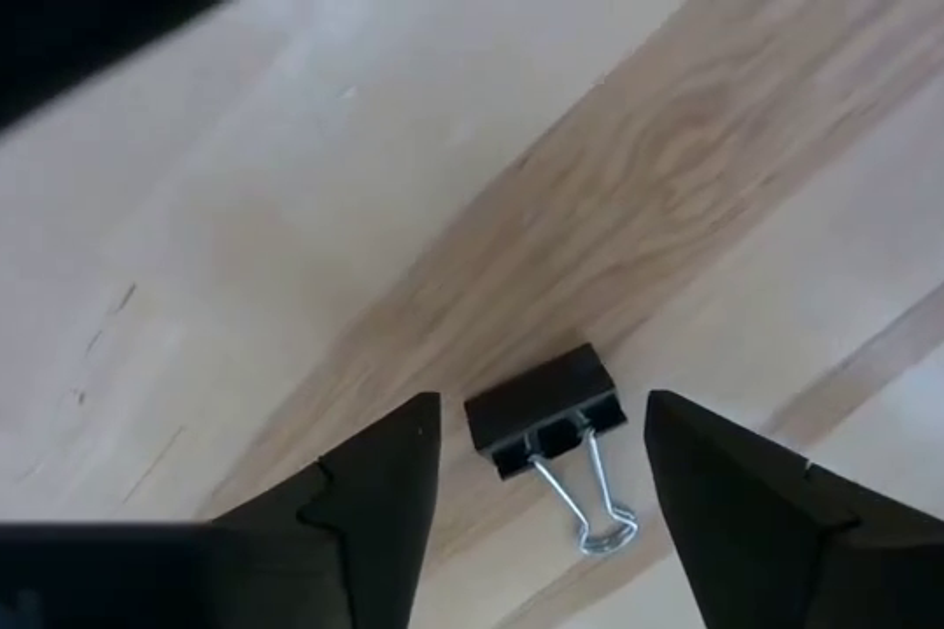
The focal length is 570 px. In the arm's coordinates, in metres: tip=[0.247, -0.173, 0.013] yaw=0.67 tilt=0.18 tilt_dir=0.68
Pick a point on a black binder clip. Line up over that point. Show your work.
Black binder clip: pixel (547, 421)
Spot straight below the gripper: (529, 384)
Offset right in the picture ≈ 0.001 m
Offset up in the picture ≈ -0.006 m
Picture right, in the arm's axes = (cos(yaw), sin(yaw)) = (cos(0.67), sin(0.67)) = (0.784, 0.621)
Picture up, in the arm's axes = (-sin(yaw), cos(yaw)) = (-0.621, 0.784)
Move = offset right * picture right + offset up * picture up = 0.001 * (0.784, 0.621) + (-0.006) * (-0.621, 0.784) = (0.005, -0.004) m
New position = tip + move = (0.247, -0.173) + (0.005, -0.004) = (0.252, -0.177) m
Length of the move = sqrt(0.005^2 + (-0.004)^2) = 0.006 m
Lined up already (within 0.02 m)? 0.006 < 0.02, so yes
